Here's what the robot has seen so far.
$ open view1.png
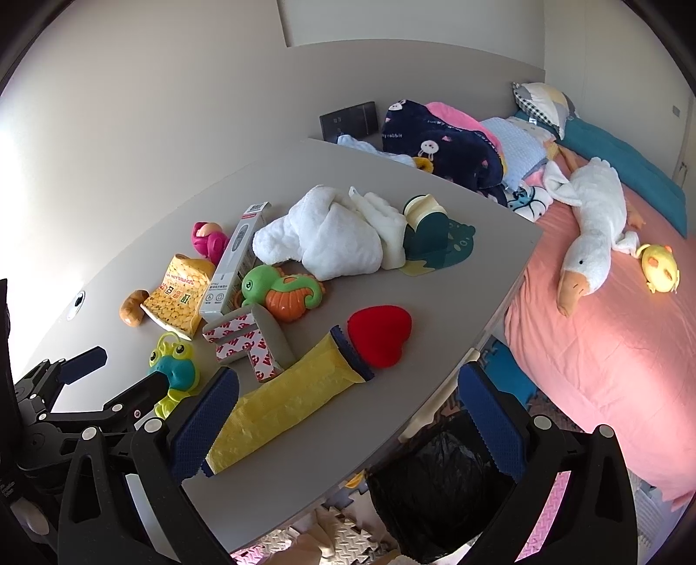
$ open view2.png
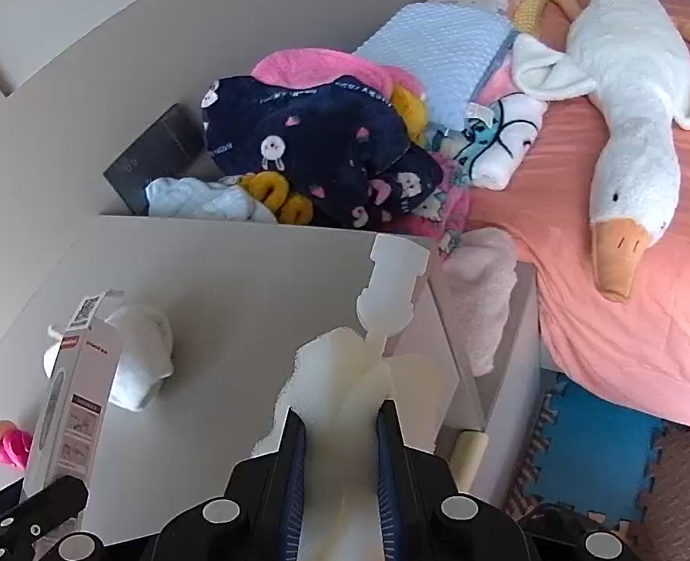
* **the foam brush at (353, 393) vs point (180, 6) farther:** point (180, 6)
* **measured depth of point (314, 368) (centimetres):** 12
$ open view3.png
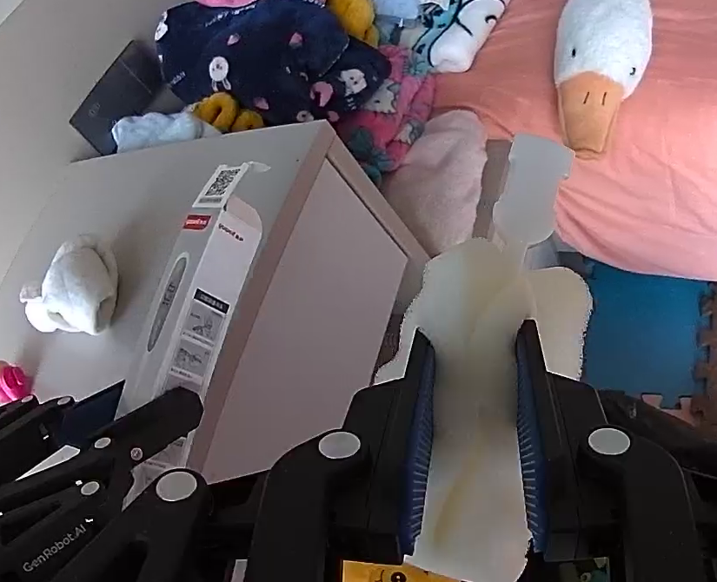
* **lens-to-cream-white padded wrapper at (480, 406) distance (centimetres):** 11
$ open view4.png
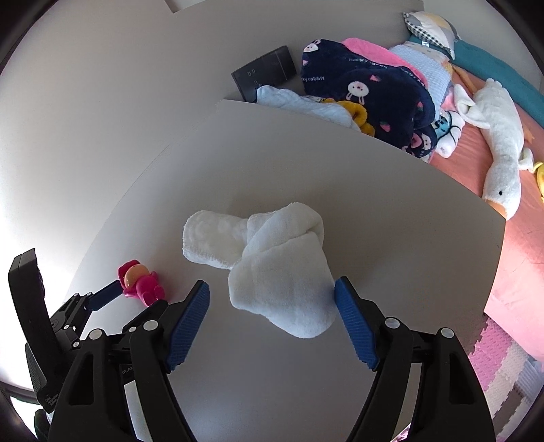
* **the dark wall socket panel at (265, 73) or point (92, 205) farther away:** dark wall socket panel at (265, 73)
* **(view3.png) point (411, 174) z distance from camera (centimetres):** 70
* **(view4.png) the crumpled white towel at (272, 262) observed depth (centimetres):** 11
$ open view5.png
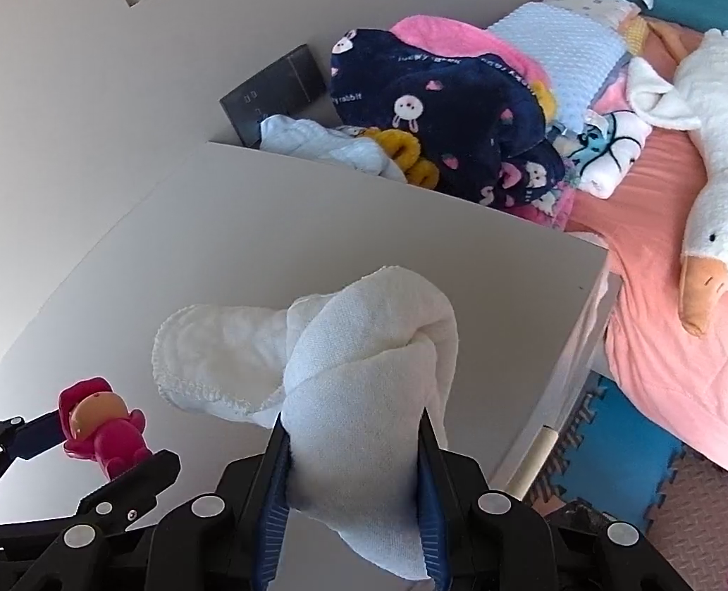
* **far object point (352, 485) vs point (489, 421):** point (489, 421)
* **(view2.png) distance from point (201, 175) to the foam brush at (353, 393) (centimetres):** 69
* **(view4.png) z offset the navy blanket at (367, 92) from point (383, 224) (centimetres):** 13
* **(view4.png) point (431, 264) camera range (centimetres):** 13
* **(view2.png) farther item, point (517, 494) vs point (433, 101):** point (517, 494)
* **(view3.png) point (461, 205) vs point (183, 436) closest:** point (183, 436)
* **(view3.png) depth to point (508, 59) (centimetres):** 72
